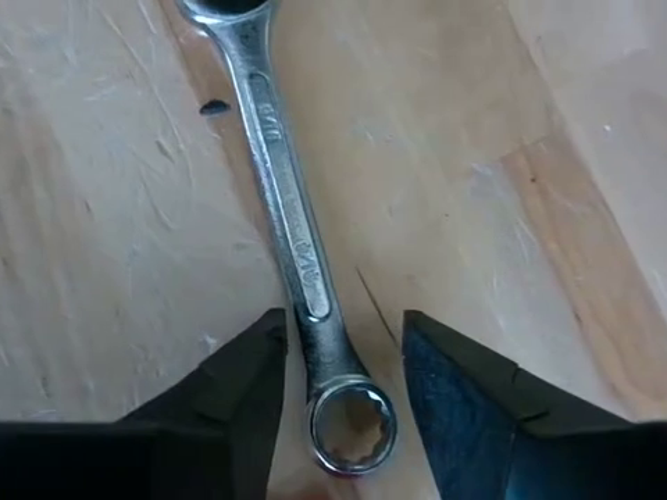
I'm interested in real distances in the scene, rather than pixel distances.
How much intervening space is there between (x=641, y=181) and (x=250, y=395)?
0.452ft

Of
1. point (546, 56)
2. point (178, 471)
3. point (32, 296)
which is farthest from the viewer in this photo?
point (546, 56)

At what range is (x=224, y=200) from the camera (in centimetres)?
10.8

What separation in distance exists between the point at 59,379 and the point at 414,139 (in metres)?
0.105

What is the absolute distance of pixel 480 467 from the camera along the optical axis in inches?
2.77

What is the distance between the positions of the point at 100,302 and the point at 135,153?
3.5 centimetres

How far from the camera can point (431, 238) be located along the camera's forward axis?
12.1 cm

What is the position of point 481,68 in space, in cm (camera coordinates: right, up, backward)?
(4.2, 5.2, -13.1)

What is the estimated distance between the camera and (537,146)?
134 mm

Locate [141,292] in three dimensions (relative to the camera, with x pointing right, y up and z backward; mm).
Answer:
(-44, -10, -101)

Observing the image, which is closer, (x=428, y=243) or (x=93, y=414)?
(x=93, y=414)

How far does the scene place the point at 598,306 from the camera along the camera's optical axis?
0.436 ft

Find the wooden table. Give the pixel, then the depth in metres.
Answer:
(27, 250), 0.095 metres

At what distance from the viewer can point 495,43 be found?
5.26 inches

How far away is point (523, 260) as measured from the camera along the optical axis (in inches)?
5.04

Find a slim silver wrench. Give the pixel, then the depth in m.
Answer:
(284,209), 0.109 m

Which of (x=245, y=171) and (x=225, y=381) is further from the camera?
(x=245, y=171)

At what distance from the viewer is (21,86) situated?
9.9 cm

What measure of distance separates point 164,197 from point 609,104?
13.4 centimetres
